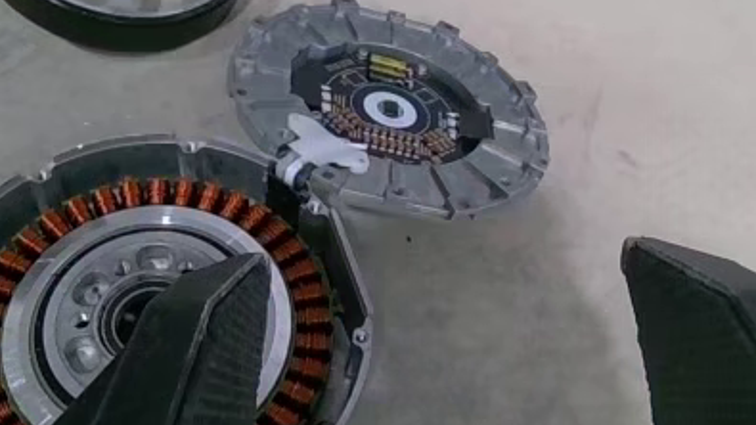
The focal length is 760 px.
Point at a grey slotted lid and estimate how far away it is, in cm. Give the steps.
Location: (494, 167)
Edge pixels: (229, 70), (548, 153)
Size in pixels = √((548 - 229)² + (153 - 70)²) = 330 px
Physical size ≈ 9.2 cm
Distance = focal length × physical size / size in pixels = 760 × 9.2 / 330 = 21.2 cm
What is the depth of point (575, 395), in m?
0.19
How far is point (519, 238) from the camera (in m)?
0.21
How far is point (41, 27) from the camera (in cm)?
22.3
